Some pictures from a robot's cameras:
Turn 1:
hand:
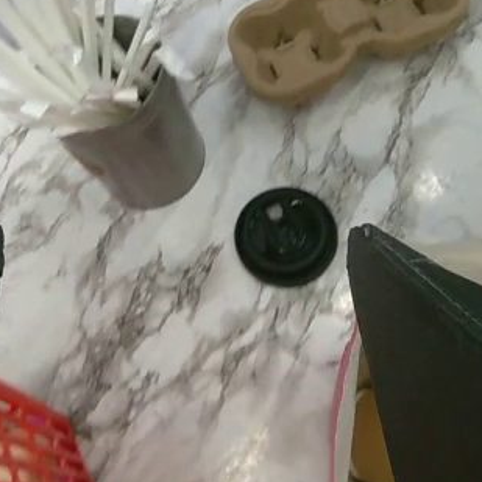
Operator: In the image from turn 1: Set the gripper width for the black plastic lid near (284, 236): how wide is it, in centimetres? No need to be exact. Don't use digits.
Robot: nine centimetres
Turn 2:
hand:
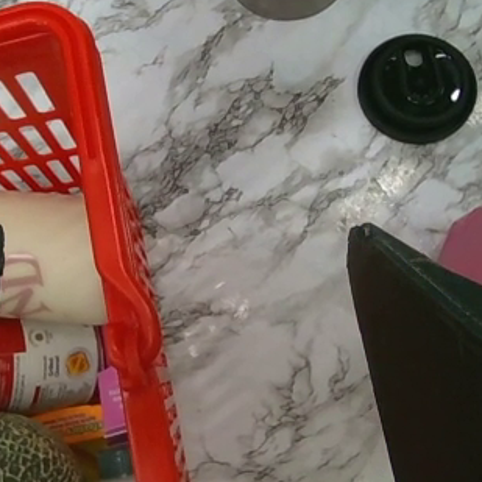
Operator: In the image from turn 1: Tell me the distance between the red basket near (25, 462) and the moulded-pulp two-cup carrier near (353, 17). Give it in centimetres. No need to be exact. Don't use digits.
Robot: forty-three centimetres
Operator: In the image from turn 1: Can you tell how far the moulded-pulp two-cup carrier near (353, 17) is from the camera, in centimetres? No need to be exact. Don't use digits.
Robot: fifty-five centimetres
